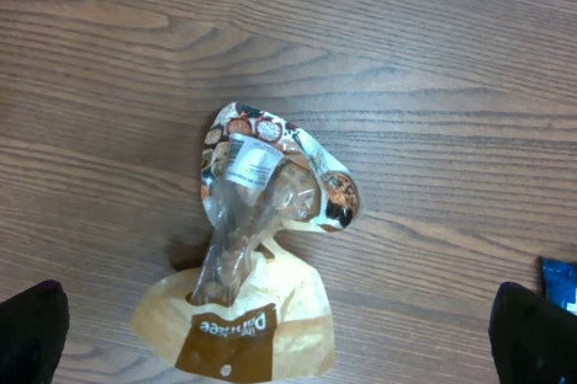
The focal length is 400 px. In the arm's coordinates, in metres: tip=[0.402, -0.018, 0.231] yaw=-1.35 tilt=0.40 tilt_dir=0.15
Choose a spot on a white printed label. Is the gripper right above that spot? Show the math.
White printed label: pixel (253, 160)
Spot straight below the gripper: (263, 195)
Error right in the image ≈ -0.008 m
Error up in the image ≈ 0.025 m
Image right, in the arm's axes = (cos(yaw), sin(yaw)) = (cos(-1.35), sin(-1.35)) = (0.219, -0.976)
Image up, in the arm's axes = (-sin(yaw), cos(yaw)) = (0.976, 0.219)
Move = error right × image right + error up × image up = -0.008 × (0.219, -0.976) + 0.025 × (0.976, 0.219) = (0.023, 0.013) m
Target = tip + move = (0.402, -0.018) + (0.023, 0.013) = (0.425, -0.005) m
Distance to move = √(0.023² + 0.013²) = 0.026 m
Lined up (within 0.02 m)? 0.026 ≥ 0.02, so no
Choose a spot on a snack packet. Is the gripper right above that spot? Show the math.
Snack packet: pixel (231, 318)
Spot straight below the gripper: (263, 195)
Error right in the image ≈ -0.022 m
Error up in the image ≈ -0.089 m
Image right, in the arm's axes = (cos(yaw), sin(yaw)) = (cos(-1.35), sin(-1.35)) = (0.219, -0.976)
Image up, in the arm's axes = (-sin(yaw), cos(yaw)) = (0.976, 0.219)
Move = error right × image right + error up × image up = -0.022 × (0.219, -0.976) + (-0.089) × (0.976, 0.219) = (-0.092, 0.002) m
Target = tip + move = (0.402, -0.018) + (-0.092, 0.002) = (0.310, -0.016) m
Distance to move = √((-0.092)² + 0.002²) = 0.092 m
Lined up (within 0.02 m)? 0.092 ≥ 0.02, so no
